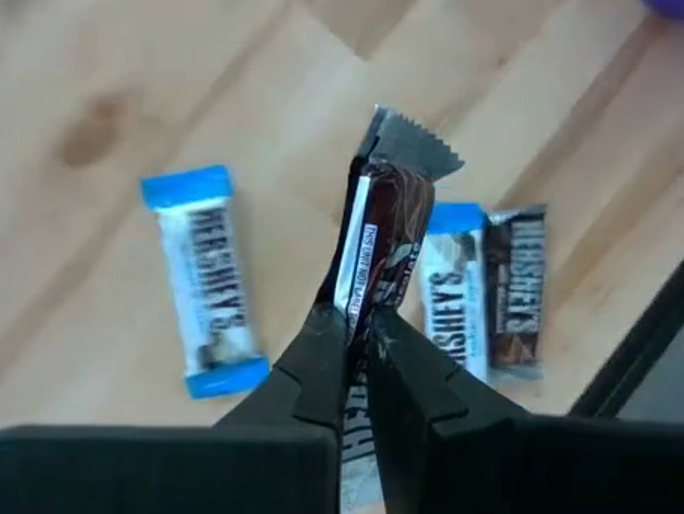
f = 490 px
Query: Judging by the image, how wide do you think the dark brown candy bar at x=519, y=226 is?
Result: Roughly 0.027 m
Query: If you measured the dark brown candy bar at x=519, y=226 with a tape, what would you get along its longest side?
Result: Roughly 0.075 m
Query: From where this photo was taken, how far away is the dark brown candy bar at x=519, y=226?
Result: Roughly 0.228 m
